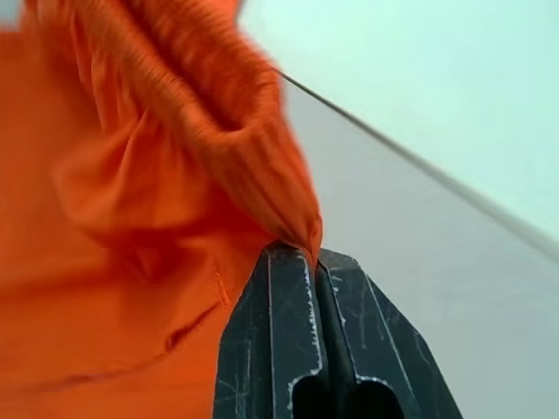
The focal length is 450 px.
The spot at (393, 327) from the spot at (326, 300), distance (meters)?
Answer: 0.011
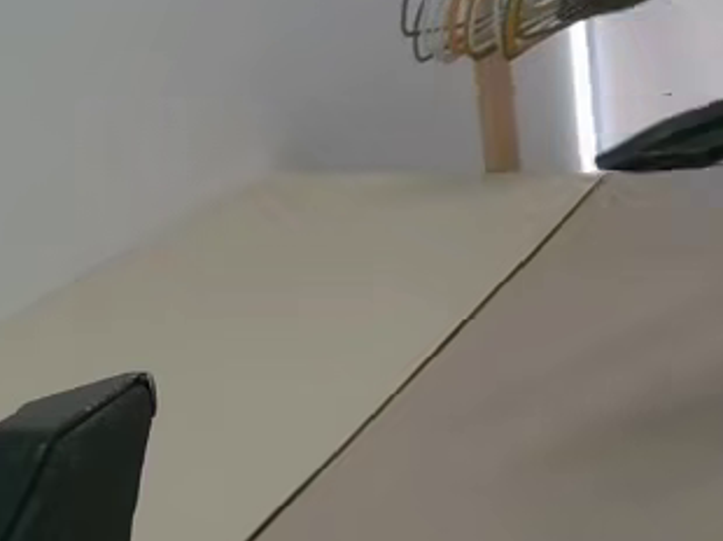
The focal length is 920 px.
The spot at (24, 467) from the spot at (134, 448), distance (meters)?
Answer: 0.024
